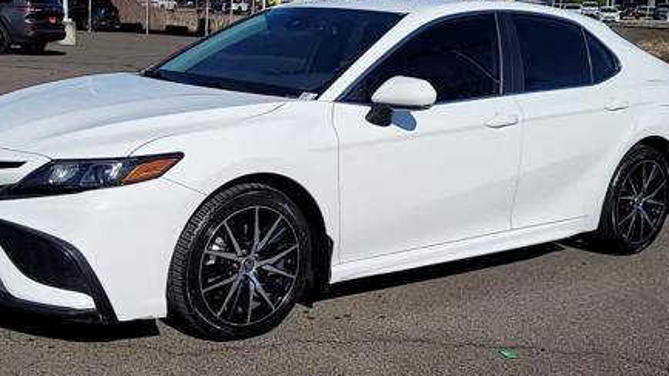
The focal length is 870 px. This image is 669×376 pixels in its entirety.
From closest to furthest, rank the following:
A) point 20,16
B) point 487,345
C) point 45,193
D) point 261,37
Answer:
1. point 45,193
2. point 487,345
3. point 261,37
4. point 20,16

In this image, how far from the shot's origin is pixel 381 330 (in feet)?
14.4

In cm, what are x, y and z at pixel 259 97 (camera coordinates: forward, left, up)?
(428, 37, 44)

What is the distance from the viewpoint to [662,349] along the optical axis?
4.34 meters

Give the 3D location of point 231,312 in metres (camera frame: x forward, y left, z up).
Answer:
(4.06, 0.48, -0.58)

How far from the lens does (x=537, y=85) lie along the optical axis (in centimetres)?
517

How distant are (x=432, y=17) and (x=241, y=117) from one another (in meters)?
1.41

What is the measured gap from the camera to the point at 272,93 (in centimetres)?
439

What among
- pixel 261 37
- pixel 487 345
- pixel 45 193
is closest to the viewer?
pixel 45 193

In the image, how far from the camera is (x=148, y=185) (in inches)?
143

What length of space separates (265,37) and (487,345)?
219cm

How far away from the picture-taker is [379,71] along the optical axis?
177 inches

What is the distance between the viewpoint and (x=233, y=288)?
4.02m

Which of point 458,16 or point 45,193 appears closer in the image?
point 45,193

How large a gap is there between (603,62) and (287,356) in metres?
3.00

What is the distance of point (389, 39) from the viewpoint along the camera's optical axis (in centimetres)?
459

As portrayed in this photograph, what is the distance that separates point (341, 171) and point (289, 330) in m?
0.83

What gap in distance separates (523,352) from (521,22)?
2.07m

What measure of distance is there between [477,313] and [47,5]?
20783mm

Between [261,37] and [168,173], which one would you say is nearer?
[168,173]

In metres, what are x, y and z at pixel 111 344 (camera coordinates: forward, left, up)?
(4.03, 1.03, -0.73)

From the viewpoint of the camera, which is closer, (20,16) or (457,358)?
(457,358)

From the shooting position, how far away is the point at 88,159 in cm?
359
